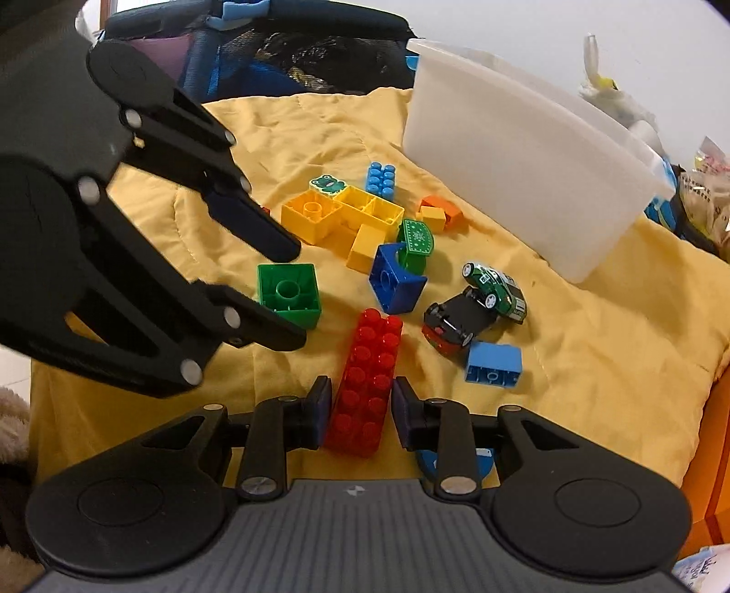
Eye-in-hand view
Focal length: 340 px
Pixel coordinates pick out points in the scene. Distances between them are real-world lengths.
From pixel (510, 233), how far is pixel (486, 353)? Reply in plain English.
roughly 16.3 cm
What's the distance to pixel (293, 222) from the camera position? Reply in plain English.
Roughly 21.8 cm from the viewpoint.
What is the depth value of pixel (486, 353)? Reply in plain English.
Close to 17.9 cm.
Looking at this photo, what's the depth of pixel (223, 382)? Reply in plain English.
About 14.7 cm.
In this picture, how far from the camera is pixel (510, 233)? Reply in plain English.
29.3 cm.
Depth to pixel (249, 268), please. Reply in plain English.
19.9 cm, roughly.
